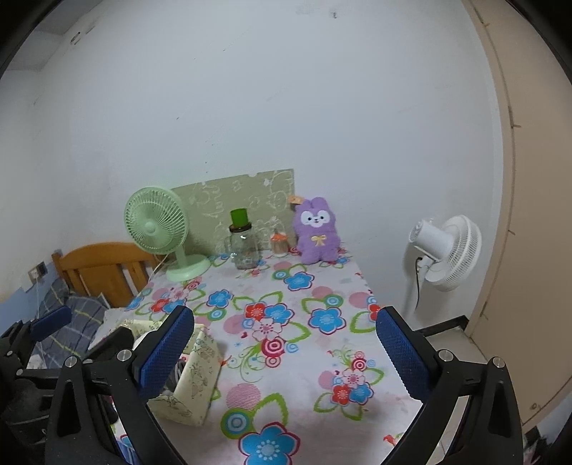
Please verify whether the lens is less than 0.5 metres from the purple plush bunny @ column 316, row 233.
no
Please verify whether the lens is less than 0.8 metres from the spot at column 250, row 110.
yes
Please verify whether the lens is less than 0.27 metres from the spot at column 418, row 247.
no
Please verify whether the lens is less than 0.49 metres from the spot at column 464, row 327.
no
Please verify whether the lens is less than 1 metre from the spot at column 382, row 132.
yes
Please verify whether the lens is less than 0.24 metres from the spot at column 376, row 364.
no
